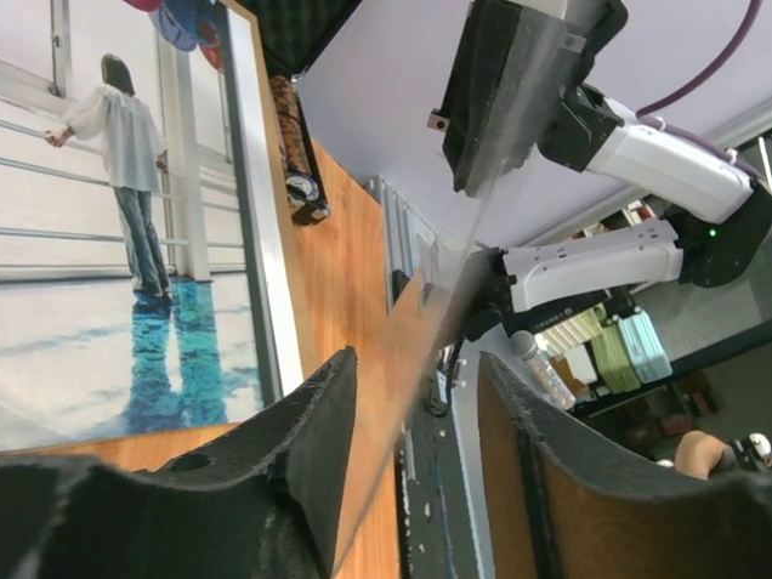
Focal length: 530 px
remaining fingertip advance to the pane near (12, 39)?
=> 0.232 m
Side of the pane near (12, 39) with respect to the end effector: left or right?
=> Left
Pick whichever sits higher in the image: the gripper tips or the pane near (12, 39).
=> The pane near (12, 39)
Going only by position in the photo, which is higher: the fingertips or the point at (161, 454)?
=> The fingertips
